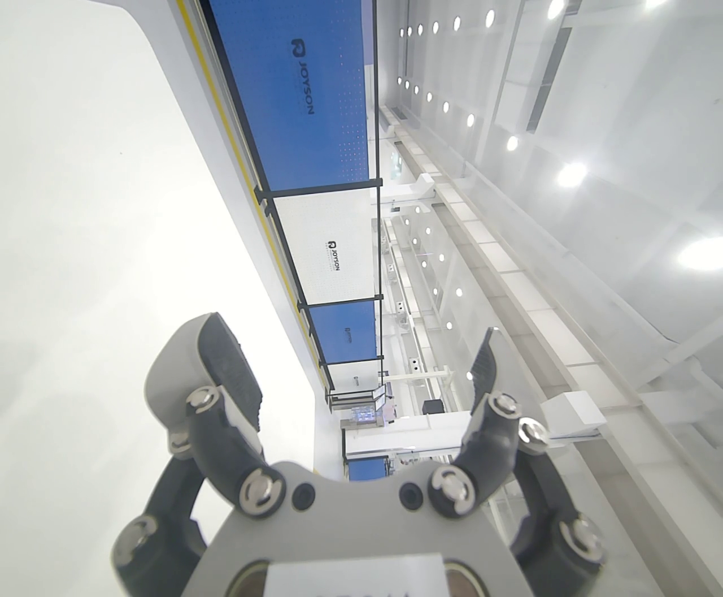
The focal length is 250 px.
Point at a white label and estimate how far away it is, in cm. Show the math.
Location: (400, 575)
Edge pixels: (267, 575), (445, 575)
Size in pixels = 445 - 267 = 178 px
True size ≈ 3.4 cm
Depth = focal length * true size / size in pixels = 250 * 3.4 / 178 = 4.8 cm
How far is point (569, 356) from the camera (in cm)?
308.0
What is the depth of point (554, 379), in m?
3.282
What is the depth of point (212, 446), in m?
0.070
